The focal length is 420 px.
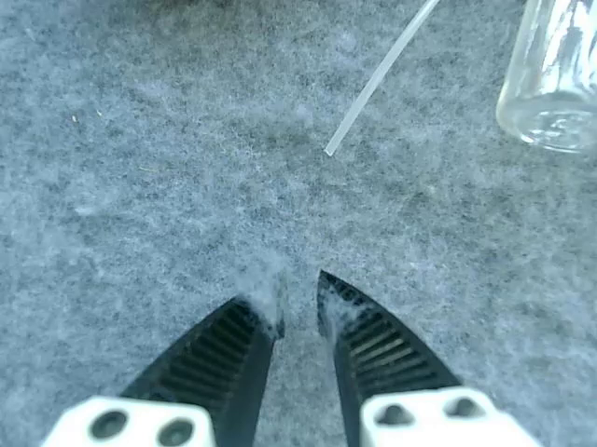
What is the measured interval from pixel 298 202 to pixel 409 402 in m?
0.071

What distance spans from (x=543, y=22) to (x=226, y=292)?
13.2 cm

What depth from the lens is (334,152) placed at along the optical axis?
0.133 meters

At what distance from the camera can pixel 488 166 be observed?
131mm

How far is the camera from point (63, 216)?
0.442 ft

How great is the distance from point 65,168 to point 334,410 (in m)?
0.114

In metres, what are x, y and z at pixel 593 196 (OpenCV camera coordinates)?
(0.091, -0.008, 0.130)

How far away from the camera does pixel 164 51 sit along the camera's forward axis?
13.7cm

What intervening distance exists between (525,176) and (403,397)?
8.7 centimetres

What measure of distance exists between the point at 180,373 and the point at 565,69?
14.2cm

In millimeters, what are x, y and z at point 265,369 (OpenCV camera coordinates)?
(-9, 39, 111)

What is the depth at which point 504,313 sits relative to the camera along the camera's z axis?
128mm

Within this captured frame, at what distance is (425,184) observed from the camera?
0.432ft

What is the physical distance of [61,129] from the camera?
0.448ft

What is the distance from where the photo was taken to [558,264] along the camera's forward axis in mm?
129

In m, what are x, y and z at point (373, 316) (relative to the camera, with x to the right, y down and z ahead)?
(0.019, 0.023, 0.104)

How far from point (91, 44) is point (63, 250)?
0.068 metres

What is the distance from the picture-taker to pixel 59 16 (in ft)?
0.456
